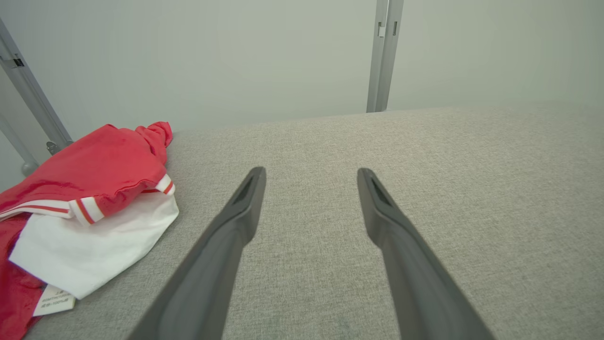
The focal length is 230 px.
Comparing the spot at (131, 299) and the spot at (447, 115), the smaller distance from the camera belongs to the spot at (131, 299).
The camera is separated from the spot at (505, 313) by 16 cm.
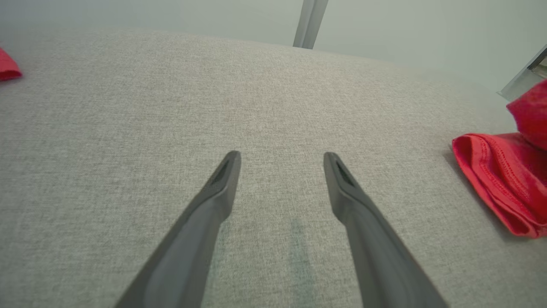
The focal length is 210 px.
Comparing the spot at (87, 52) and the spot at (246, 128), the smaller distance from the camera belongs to the spot at (246, 128).
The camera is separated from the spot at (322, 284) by 12 cm.
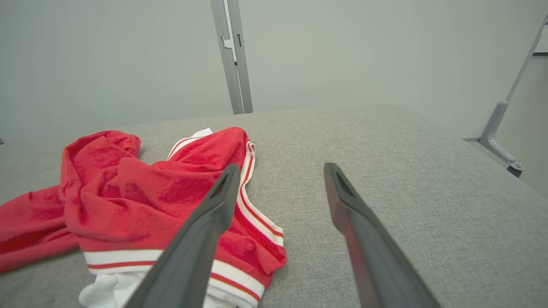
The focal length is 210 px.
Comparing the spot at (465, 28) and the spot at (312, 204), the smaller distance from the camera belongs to the spot at (312, 204).
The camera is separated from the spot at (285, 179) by 27 cm.
